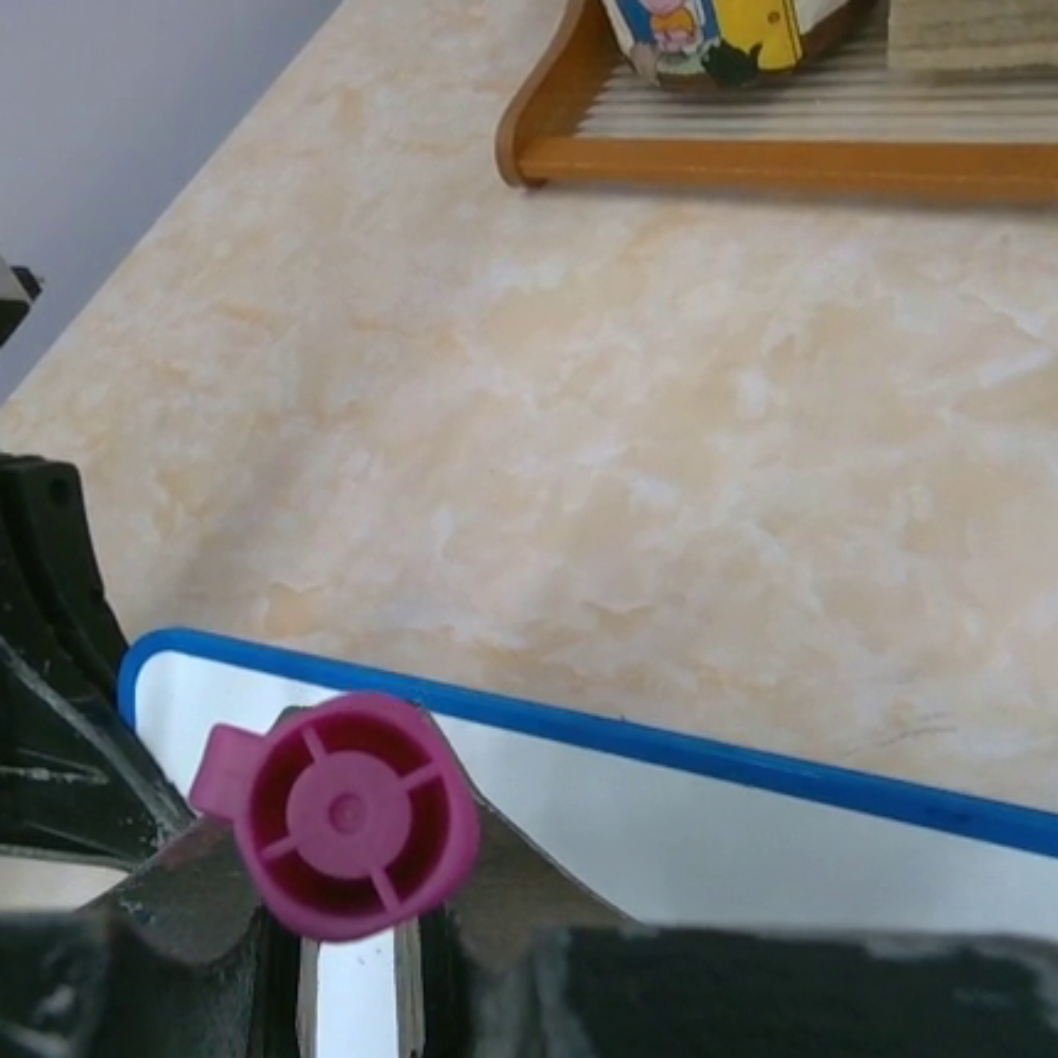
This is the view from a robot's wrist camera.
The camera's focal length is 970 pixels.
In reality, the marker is 1.9 centimeters wide.
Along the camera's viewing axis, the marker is 7.5 centimeters out.
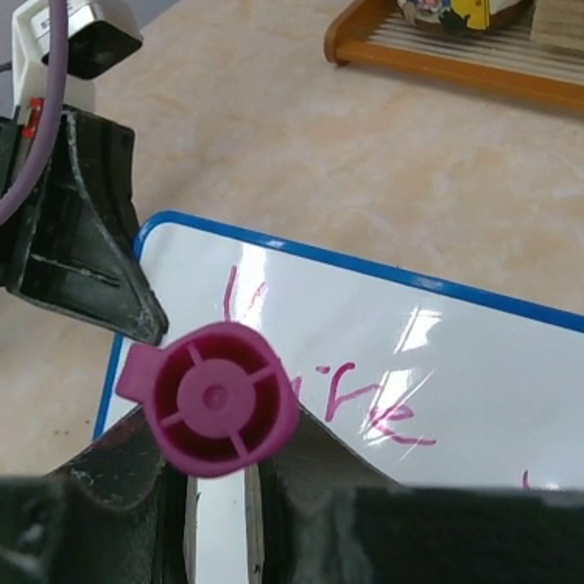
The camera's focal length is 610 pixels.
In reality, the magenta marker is 1.8 centimeters wide.
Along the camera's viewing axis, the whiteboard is 21.3 centimeters out.
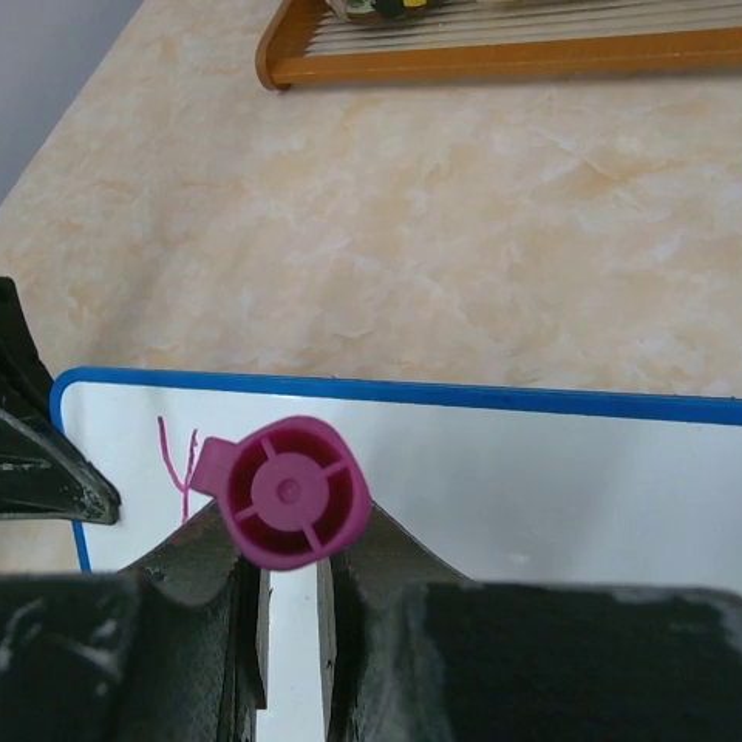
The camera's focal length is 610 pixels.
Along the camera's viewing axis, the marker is 7.5 centimeters out.
